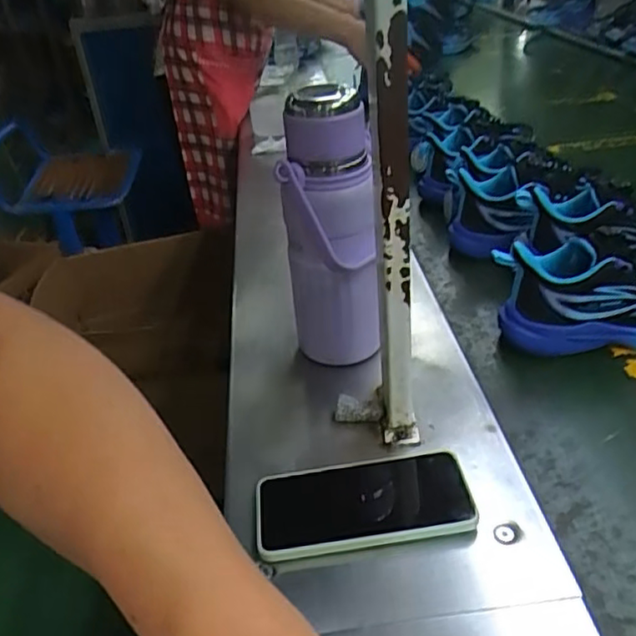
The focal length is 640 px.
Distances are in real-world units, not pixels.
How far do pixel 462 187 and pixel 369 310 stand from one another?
1.113 feet

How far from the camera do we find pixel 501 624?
0.40m

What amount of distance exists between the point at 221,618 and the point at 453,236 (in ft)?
2.49

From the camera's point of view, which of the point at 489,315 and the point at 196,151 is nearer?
the point at 489,315

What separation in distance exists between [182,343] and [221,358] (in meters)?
0.11

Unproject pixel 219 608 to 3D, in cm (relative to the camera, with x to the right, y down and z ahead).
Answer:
(-3.0, 8.9, 19.6)

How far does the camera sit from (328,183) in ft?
1.79

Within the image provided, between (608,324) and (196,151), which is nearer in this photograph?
(608,324)

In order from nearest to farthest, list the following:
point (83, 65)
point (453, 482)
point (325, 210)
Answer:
point (453, 482) → point (325, 210) → point (83, 65)

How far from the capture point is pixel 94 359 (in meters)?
0.26

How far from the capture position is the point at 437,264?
86.1 centimetres

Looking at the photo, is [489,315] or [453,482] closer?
[453,482]

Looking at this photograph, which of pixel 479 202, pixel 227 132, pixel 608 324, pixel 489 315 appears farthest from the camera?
pixel 227 132

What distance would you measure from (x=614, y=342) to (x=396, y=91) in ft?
1.25

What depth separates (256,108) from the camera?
1.26 meters

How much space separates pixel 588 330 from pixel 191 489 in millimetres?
518

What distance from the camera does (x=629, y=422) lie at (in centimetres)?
57.4

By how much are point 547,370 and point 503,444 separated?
160 mm

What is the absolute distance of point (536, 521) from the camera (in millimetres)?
471

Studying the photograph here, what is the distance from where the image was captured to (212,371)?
1.14 meters

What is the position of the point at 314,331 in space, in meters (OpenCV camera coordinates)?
(-0.004, 0.014, 0.640)

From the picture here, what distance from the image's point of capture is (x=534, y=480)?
524 mm

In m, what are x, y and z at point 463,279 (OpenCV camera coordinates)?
(0.187, -0.050, 0.816)
